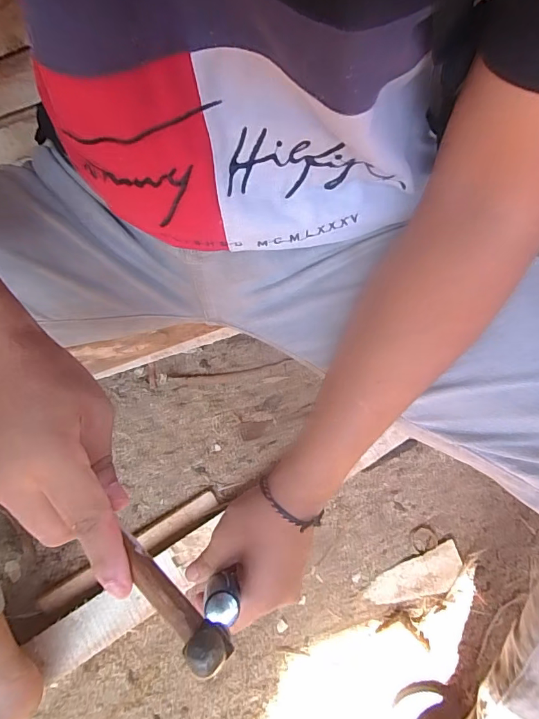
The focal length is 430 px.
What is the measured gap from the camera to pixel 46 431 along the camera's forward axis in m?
0.21

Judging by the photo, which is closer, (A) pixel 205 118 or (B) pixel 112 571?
(B) pixel 112 571

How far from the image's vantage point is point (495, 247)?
0.716 ft

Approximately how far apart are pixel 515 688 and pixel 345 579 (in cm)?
20.8

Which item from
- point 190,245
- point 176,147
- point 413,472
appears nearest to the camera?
point 176,147

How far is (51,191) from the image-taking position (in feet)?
1.17

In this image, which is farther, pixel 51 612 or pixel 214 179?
pixel 51 612

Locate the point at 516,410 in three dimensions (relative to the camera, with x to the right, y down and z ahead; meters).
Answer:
(0.150, 0.031, 0.259)

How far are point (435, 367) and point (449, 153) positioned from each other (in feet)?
0.38

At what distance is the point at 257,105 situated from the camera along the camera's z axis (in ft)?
0.77

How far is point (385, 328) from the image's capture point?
0.26m

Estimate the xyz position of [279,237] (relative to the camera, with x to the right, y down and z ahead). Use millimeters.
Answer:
(6, -81, 286)

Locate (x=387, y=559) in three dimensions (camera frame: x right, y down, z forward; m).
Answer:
(0.145, 0.244, 0.526)

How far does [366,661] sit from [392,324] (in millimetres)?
456

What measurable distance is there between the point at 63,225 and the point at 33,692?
0.44m

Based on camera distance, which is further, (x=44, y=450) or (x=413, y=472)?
(x=413, y=472)

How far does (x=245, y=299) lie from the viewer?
1.149 feet

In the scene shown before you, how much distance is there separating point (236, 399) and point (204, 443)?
0.235 feet

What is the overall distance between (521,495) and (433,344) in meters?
0.12

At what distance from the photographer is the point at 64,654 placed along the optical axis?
46.2cm

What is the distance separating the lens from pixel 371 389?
264 millimetres

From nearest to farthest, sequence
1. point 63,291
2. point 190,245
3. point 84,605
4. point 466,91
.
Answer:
1. point 466,91
2. point 190,245
3. point 63,291
4. point 84,605

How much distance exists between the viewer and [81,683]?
0.49m
